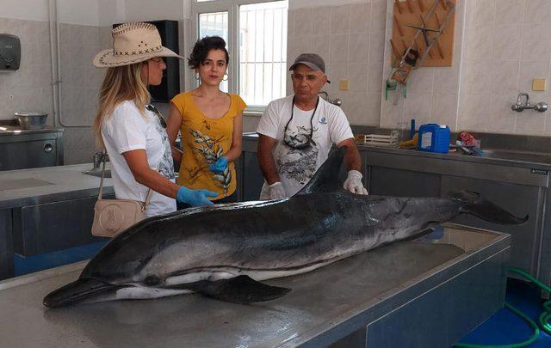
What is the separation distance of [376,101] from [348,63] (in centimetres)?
52

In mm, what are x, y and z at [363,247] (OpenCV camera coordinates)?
(374, 314, 2357)

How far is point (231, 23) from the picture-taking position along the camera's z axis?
696 cm

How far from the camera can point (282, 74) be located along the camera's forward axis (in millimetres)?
6617

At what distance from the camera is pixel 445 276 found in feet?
7.05

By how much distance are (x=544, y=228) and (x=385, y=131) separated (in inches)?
75.3

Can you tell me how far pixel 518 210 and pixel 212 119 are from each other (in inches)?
96.8

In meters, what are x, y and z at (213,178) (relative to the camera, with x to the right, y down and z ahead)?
(-0.34, 0.02, 3.12)

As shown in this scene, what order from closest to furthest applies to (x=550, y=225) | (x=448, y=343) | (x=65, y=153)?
(x=448, y=343) → (x=550, y=225) → (x=65, y=153)

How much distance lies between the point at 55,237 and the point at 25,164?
3.57m

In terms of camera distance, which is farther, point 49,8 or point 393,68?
point 49,8

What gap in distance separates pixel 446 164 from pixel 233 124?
212 centimetres

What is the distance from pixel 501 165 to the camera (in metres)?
4.20

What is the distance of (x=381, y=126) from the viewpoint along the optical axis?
5562mm

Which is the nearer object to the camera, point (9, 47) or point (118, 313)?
point (118, 313)

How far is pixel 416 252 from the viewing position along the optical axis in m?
2.41

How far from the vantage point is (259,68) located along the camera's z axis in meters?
6.89

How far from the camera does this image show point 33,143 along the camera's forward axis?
6781 millimetres

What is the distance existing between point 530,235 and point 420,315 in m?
2.50

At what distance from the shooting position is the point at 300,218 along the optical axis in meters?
2.18

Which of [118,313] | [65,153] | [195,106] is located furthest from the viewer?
[65,153]

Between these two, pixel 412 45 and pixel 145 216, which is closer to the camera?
pixel 145 216

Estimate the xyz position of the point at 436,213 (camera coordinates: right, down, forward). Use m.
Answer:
(0.77, 0.19, 2.67)
